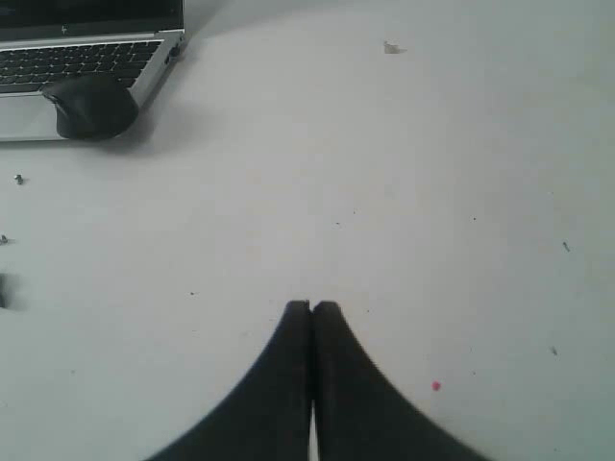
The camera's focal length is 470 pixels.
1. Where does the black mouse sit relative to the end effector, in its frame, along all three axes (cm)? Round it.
17 centimeters left, 1 centimeter up, 29 centimeters forward
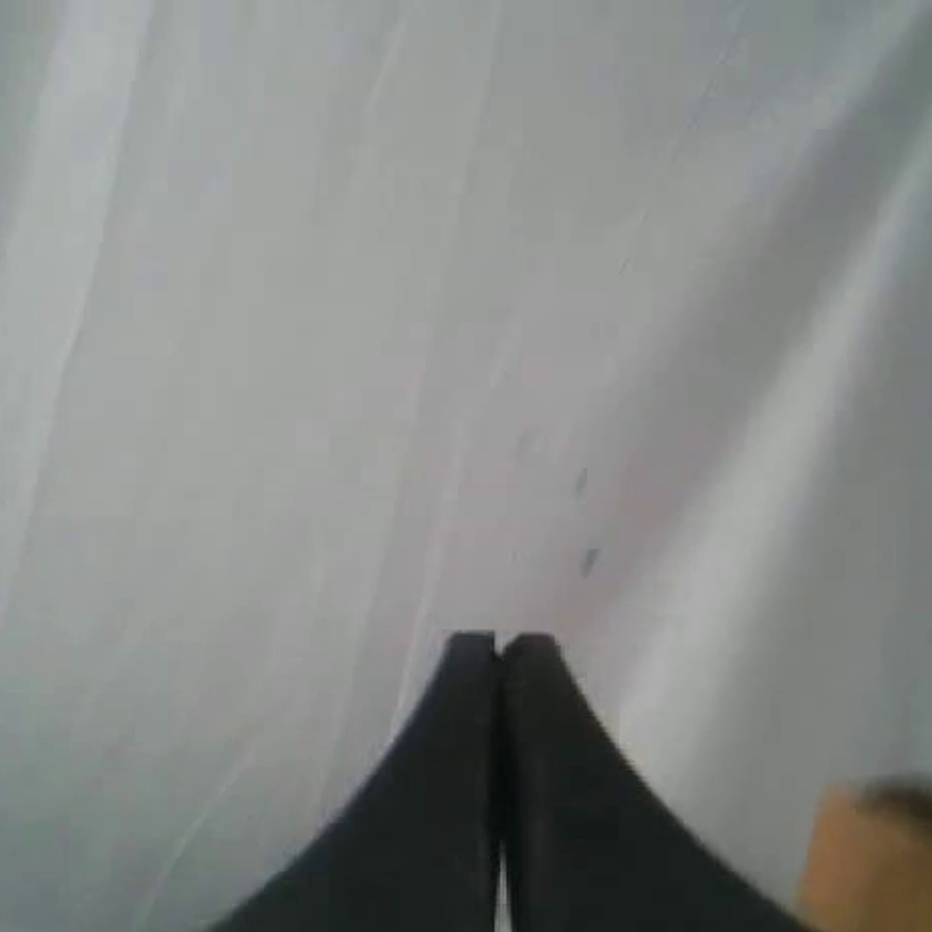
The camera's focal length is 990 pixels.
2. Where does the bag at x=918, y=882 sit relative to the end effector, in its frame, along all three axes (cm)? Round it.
18 centimeters right, 25 centimeters down, 23 centimeters forward
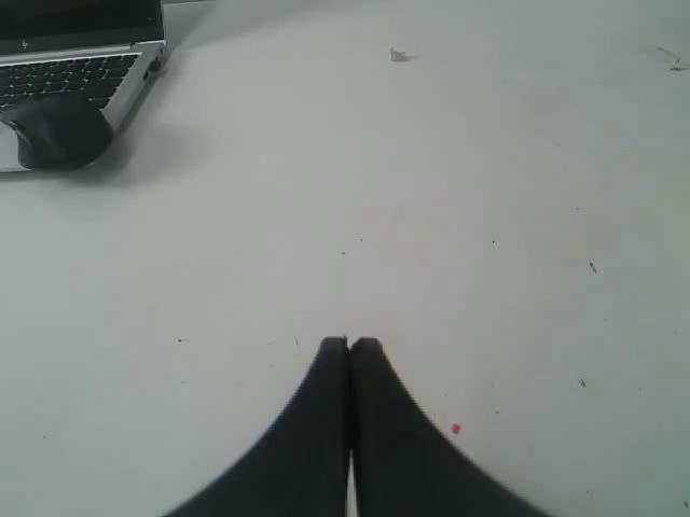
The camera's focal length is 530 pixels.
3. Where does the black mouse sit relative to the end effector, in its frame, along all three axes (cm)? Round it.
20 centimeters left, 1 centimeter up, 28 centimeters forward
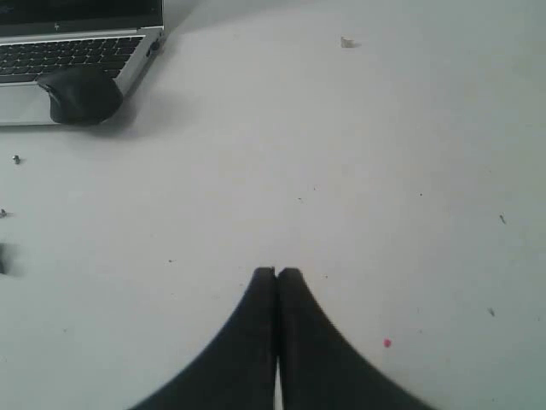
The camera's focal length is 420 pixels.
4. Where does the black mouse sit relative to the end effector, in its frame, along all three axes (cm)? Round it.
17 centimeters left, 1 centimeter up, 29 centimeters forward
